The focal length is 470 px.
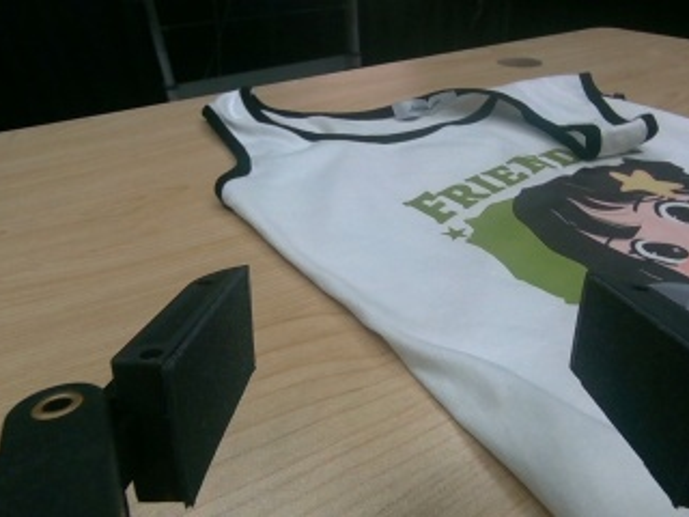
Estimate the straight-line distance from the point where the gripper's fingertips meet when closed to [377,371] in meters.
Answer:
0.064

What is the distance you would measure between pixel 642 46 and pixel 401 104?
15.08 inches

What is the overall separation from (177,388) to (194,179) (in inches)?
10.25

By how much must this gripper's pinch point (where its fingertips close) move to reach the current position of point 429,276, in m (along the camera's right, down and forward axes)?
(0.022, 0.000, 0.091)

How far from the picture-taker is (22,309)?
211mm

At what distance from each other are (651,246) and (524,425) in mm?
126

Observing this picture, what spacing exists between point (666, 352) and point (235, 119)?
0.348m

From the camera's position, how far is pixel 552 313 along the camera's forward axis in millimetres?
179

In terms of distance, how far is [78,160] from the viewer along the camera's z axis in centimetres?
34.7

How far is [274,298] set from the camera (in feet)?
0.674

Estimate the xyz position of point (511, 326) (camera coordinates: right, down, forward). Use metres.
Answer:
(0.064, 0.026, 0.175)

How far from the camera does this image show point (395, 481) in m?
0.134

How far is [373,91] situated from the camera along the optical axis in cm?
44.9

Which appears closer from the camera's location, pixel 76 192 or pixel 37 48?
pixel 76 192

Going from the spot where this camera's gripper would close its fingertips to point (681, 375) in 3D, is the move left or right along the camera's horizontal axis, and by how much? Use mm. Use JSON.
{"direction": "right", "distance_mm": 36}

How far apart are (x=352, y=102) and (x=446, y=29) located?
1331 millimetres

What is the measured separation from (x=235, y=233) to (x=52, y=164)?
0.612 ft

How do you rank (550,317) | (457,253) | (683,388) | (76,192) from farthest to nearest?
1. (76,192)
2. (457,253)
3. (550,317)
4. (683,388)

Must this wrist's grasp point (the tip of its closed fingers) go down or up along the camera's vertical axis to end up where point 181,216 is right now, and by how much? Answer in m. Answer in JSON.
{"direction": "up", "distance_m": 0.031}

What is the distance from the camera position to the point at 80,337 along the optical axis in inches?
7.63

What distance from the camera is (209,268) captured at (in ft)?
0.743

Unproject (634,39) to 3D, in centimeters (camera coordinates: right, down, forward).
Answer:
(37.0, -27.9, 57.4)

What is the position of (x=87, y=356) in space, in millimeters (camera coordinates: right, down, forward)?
(-99, 38, 185)

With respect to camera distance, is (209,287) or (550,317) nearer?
(209,287)

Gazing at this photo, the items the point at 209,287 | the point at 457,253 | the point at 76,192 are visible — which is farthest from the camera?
the point at 76,192

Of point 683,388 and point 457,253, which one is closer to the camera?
point 683,388

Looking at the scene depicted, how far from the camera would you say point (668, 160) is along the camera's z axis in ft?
0.932
